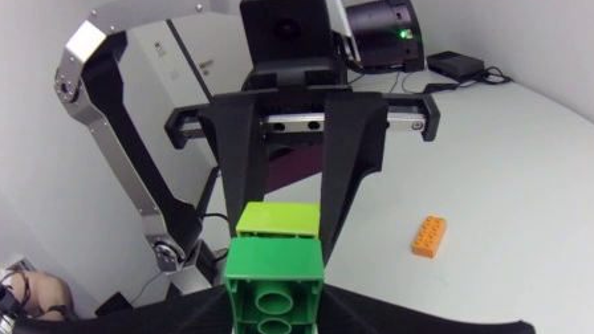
> Need to know how long the lime-green brick at [276, 222] is before moving on. In centimetres, please.
3.1
> Which has the lower depth value, the orange brick at [428, 236] or the lime-green brick at [276, 222]?
lime-green brick
> Can you tell how far the dark green brick at [273, 305] is from the camera? In centimetres, please.
11.0
> In the actual world, the lime-green brick at [276, 222] is how far from the dark green brick at [273, 305]? In centimetres, please.
3.3
